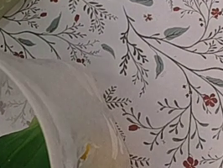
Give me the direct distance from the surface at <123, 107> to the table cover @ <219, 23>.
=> 15.5 cm.
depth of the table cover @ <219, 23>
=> 33.1 cm.
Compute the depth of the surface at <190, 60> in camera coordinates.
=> 33.0 cm.
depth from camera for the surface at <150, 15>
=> 34.8 cm.
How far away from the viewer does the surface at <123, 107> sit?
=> 33.4 cm.
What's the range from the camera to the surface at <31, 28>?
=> 37.5 cm.
